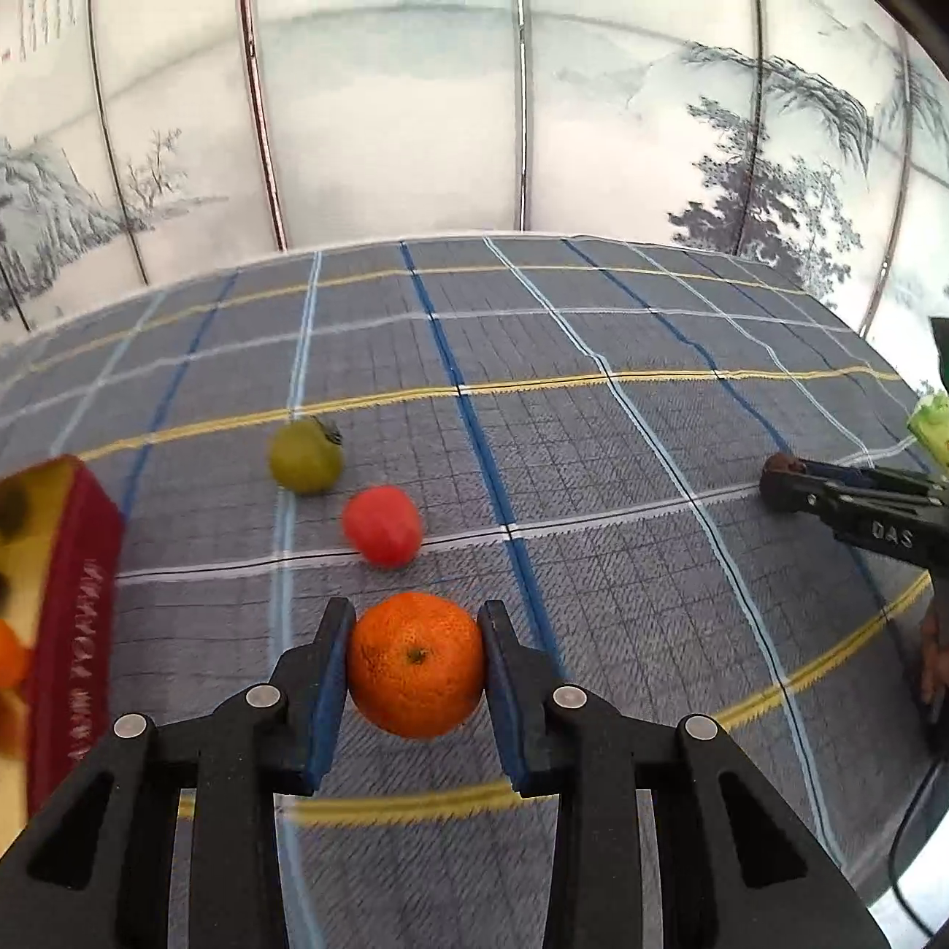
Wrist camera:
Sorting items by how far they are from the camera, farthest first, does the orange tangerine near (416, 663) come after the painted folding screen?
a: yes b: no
a
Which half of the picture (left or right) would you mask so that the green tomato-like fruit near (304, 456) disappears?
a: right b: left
b
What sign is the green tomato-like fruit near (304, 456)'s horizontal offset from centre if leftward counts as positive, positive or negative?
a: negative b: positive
b
